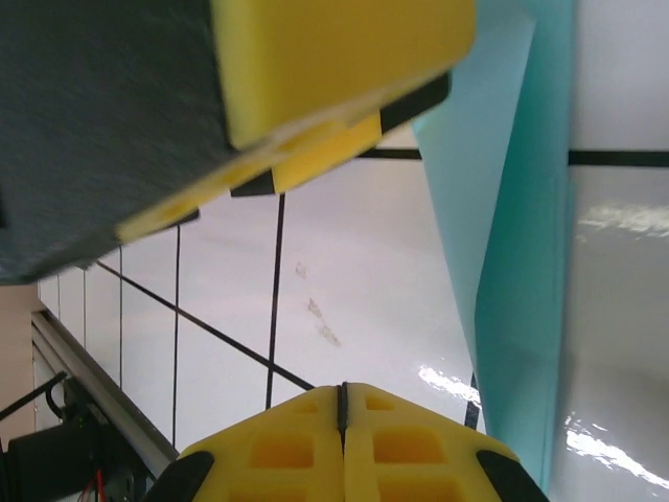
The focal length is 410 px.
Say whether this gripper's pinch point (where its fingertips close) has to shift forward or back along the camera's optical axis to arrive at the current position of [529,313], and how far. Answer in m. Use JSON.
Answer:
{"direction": "forward", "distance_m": 0.021}

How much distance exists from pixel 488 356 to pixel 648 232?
53 mm

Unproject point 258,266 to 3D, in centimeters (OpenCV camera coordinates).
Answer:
(-3.7, 0.5, 20.1)

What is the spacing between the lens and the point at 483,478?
2.18 inches

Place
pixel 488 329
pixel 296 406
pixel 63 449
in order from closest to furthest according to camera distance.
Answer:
pixel 296 406 → pixel 488 329 → pixel 63 449

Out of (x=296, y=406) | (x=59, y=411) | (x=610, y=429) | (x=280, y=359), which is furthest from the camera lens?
(x=59, y=411)

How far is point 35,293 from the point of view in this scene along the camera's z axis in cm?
58.1

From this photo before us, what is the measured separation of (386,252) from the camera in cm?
14.7

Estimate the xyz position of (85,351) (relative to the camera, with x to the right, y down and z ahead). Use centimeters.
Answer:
(-25.9, 10.0, 42.5)

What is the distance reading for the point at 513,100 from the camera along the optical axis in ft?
0.37

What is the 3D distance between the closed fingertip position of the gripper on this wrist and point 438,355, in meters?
0.05

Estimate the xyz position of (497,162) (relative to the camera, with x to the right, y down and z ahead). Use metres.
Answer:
(0.047, -0.027, 0.118)

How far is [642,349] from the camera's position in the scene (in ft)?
0.32

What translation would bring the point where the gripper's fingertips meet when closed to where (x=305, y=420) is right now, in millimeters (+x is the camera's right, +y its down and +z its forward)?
(-7, -5, -20)

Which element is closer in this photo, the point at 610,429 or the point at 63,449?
the point at 610,429

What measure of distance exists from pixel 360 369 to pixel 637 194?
10.6cm

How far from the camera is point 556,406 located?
111 millimetres

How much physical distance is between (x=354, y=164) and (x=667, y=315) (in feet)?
0.34

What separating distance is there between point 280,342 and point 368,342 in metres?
0.05

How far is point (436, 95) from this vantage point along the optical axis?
116 millimetres

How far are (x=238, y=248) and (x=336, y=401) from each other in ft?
0.47

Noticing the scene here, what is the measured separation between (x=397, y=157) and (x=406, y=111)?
2.4 centimetres

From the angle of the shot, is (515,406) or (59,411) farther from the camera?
(59,411)

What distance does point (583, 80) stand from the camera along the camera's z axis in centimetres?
10.2

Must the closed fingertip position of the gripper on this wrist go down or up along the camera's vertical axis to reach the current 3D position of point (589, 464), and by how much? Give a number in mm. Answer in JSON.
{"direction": "down", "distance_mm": 20}

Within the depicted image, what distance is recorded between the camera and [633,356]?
0.321 feet

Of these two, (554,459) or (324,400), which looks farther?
(554,459)
